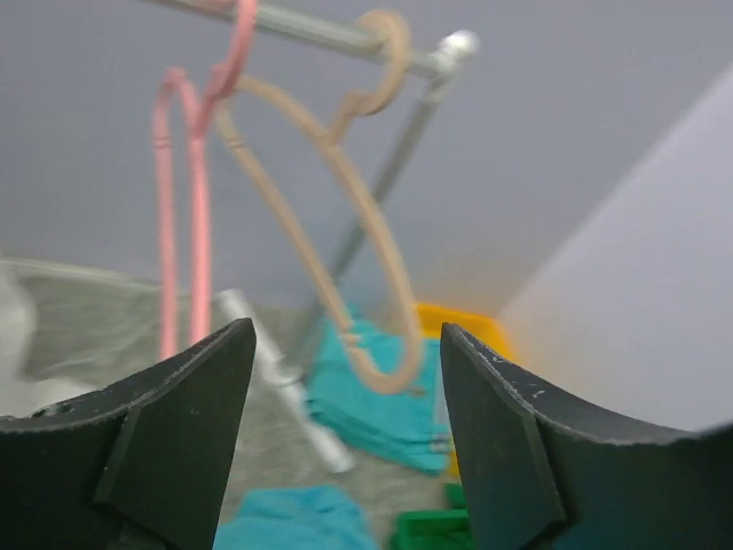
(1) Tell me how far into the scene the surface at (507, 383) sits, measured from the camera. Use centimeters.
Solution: 9.4 centimeters
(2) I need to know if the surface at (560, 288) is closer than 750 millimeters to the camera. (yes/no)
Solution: no
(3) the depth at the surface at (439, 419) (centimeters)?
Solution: 75.5 centimeters
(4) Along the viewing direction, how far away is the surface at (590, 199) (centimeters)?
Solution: 89.1 centimeters
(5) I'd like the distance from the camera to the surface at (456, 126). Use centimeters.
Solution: 71.6 centimeters
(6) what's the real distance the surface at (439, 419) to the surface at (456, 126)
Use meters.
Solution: 0.484 meters
